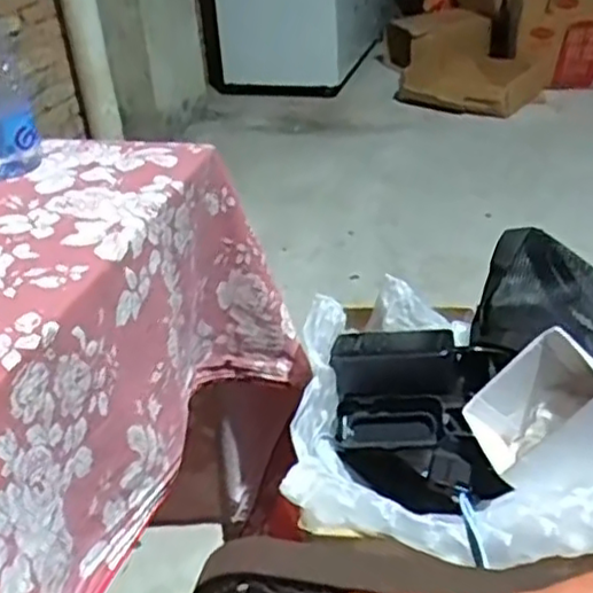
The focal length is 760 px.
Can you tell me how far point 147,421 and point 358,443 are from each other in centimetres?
22.7

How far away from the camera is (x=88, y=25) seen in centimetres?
260.6

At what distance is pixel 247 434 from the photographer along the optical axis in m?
0.916

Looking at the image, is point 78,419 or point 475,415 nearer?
point 78,419

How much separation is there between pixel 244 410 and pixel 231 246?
0.210 m

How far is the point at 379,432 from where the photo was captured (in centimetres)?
76.9

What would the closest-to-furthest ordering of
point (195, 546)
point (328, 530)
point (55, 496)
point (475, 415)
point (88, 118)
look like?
point (55, 496) → point (328, 530) → point (475, 415) → point (195, 546) → point (88, 118)

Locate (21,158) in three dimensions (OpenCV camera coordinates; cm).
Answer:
(-26.5, -13.3, 72.7)

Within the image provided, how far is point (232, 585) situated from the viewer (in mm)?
502

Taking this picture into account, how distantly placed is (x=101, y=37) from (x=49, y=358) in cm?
240.2

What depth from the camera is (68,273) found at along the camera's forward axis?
0.561 meters

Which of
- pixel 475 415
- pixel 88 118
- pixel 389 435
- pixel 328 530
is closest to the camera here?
pixel 328 530

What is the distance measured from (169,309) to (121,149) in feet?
0.633

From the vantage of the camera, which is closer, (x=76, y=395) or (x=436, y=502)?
(x=76, y=395)

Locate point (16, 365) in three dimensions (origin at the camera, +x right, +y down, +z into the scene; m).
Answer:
(-0.174, 0.043, 0.478)

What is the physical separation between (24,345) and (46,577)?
159 millimetres

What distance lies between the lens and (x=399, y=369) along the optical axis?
0.793 m

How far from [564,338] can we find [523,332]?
0.102 m

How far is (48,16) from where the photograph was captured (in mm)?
2470

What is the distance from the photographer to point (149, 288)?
2.092 ft

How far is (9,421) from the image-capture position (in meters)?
0.473

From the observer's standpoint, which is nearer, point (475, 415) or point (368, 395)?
point (475, 415)

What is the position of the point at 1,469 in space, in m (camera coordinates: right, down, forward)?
(-0.179, 0.105, 0.470)
